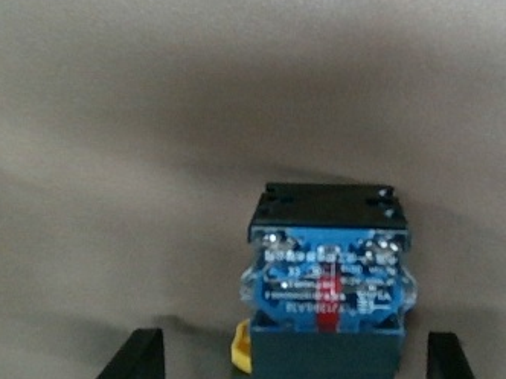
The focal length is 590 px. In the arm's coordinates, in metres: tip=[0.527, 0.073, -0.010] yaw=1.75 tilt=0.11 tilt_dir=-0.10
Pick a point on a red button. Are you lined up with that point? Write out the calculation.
Red button: pixel (323, 355)
Going straight down, the gripper lands at: (300, 358)
Error right in the image ≈ 0.009 m
Error up in the image ≈ 0.021 m
Image right, in the arm's axes = (cos(yaw), sin(yaw)) = (cos(1.75), sin(1.75)) = (-0.178, 0.984)
Image up, in the arm's axes = (-sin(yaw), cos(yaw)) = (-0.984, -0.178)
Move = error right × image right + error up × image up = 0.009 × (-0.178, 0.984) + 0.021 × (-0.984, -0.178) = (-0.022, 0.005) m
Target = tip + move = (0.527, 0.073) + (-0.022, 0.005) = (0.505, 0.078) m
Distance to move = √((-0.022)² + 0.005²) = 0.023 m
Lined up (within 0.02 m)? 0.023 ≥ 0.02, so no
